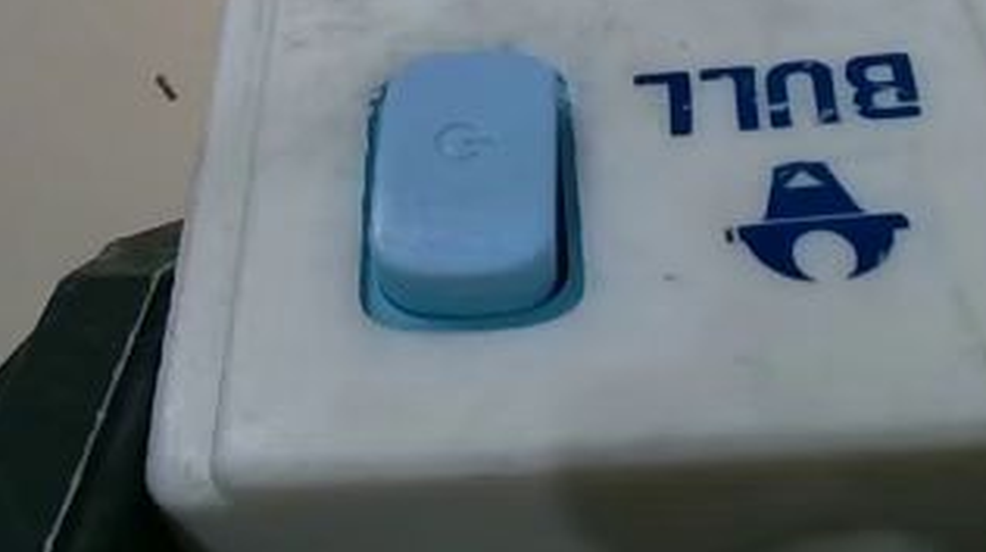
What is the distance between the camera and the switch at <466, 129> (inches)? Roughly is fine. 3 in.
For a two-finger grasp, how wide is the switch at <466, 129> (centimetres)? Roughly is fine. Around 1 cm, I'd say.
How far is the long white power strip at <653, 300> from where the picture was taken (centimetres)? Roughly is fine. That's 7 cm.
